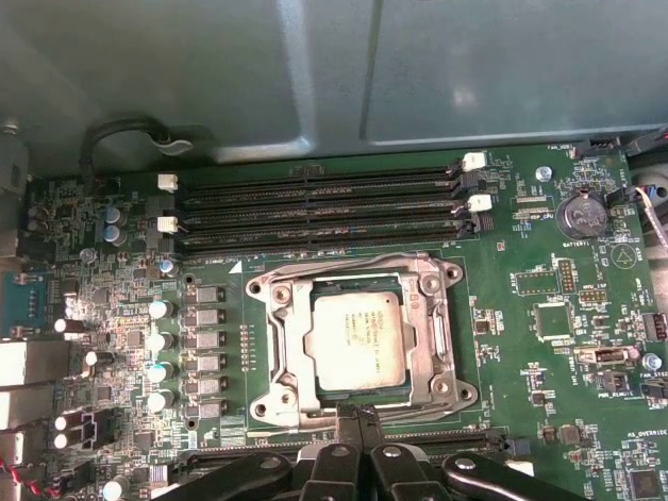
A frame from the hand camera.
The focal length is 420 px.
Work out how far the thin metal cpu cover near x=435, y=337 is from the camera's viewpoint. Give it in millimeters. 191 millimeters
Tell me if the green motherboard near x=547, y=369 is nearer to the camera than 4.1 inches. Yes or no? no
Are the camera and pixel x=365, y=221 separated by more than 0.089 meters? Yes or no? yes
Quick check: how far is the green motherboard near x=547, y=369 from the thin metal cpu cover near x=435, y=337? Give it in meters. 0.055 meters
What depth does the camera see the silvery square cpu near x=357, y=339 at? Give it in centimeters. 18.8 centimeters
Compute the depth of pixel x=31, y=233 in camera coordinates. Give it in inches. 7.9 inches
